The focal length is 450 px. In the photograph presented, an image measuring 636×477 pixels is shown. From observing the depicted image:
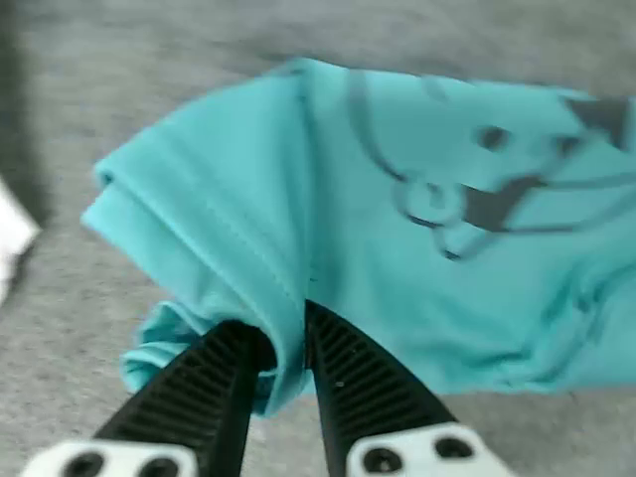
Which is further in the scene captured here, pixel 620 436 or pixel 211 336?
pixel 620 436

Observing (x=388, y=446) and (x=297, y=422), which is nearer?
(x=388, y=446)

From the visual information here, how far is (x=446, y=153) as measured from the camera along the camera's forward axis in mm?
148

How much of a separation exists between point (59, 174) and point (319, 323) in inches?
4.57

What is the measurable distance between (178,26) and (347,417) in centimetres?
12.5

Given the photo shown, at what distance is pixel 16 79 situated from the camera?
15.0 centimetres

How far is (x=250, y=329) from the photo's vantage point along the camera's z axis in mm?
115

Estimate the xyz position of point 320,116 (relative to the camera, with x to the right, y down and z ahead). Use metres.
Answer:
(0.004, -0.038, 0.145)

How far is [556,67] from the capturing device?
0.150 meters

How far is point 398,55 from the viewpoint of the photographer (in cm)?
14.7

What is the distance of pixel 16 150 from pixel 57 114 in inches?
0.87

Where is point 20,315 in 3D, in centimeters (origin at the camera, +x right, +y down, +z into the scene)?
(-12.6, 3.5, 19.9)

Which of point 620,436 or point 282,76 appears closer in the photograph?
point 282,76

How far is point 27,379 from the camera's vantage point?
21.9cm

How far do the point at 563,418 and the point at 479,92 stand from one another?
0.191m

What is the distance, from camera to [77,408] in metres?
0.230

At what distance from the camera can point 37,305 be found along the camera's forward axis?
0.197 metres
